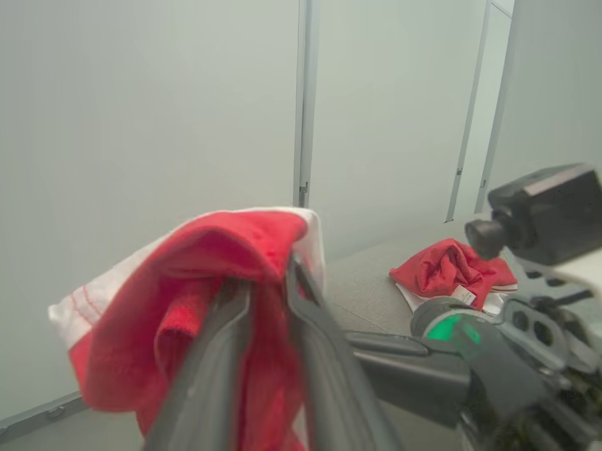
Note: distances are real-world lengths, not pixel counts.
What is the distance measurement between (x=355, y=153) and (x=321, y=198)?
21.8cm

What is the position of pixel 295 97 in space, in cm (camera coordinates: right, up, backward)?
(-1.7, 37.2, -90.5)

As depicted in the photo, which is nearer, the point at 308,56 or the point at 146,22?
the point at 146,22

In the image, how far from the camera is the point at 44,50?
19.52 inches

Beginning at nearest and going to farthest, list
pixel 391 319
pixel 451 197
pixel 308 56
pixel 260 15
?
1. pixel 391 319
2. pixel 260 15
3. pixel 308 56
4. pixel 451 197

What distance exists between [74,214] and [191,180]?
266 millimetres

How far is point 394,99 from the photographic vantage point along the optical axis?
1.210 m

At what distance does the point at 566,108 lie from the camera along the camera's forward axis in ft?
4.296

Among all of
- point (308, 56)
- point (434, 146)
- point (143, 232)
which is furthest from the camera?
point (434, 146)

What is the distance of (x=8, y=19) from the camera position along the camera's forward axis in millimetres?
452

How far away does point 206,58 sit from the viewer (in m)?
0.699

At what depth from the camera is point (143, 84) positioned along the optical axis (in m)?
0.621

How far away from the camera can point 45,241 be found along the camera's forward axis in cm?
55.7

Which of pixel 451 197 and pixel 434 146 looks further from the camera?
pixel 451 197

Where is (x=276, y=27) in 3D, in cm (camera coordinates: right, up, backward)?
(-6.4, 51.3, -79.9)

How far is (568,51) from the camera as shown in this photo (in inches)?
48.27

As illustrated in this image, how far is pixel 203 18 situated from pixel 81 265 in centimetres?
60.8

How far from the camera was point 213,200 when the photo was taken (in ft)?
2.633

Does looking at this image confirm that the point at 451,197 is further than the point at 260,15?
Yes

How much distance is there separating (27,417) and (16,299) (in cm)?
29.9

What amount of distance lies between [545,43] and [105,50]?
166.5 cm

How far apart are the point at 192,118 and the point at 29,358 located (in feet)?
2.115

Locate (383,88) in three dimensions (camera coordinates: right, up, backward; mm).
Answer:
(296, 498, -1152)
